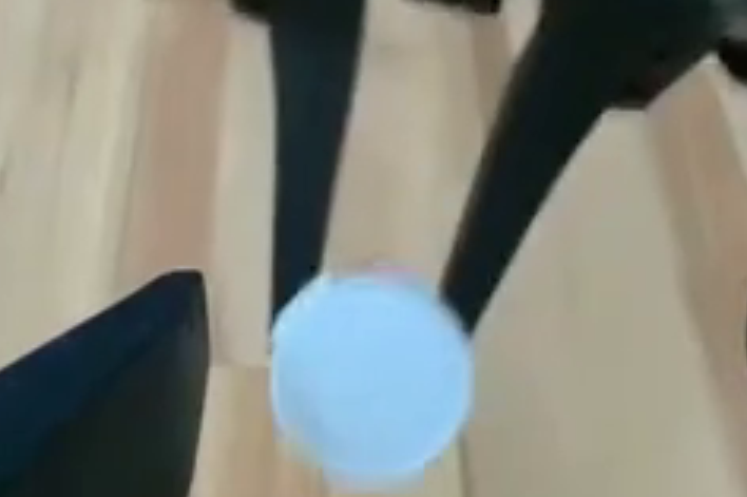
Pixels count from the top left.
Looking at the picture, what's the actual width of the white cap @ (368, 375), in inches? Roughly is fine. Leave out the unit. 1
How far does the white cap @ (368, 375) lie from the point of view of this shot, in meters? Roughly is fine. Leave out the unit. 0.13
